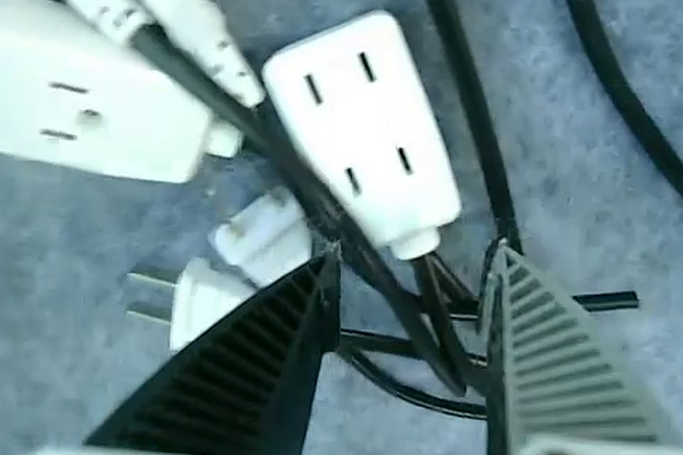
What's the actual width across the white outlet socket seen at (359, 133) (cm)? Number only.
3
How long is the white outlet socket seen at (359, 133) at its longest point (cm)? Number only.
5
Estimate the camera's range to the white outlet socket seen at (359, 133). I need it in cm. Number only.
13
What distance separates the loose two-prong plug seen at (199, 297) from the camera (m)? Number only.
0.17
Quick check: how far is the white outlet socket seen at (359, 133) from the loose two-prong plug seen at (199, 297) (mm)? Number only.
70
